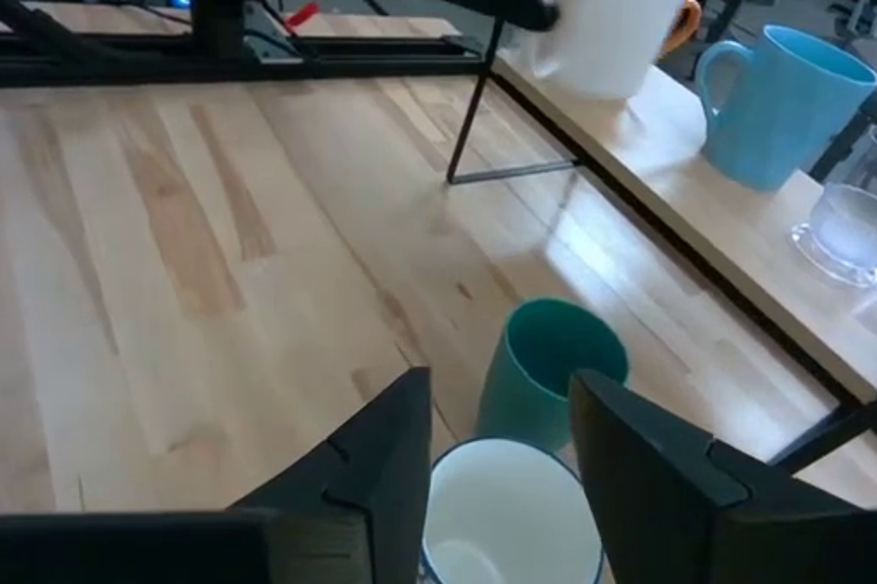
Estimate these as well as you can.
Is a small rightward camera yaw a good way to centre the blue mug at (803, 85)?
Yes.
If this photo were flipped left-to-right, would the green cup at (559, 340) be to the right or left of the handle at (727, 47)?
Right.
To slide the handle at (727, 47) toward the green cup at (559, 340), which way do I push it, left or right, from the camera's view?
Left.
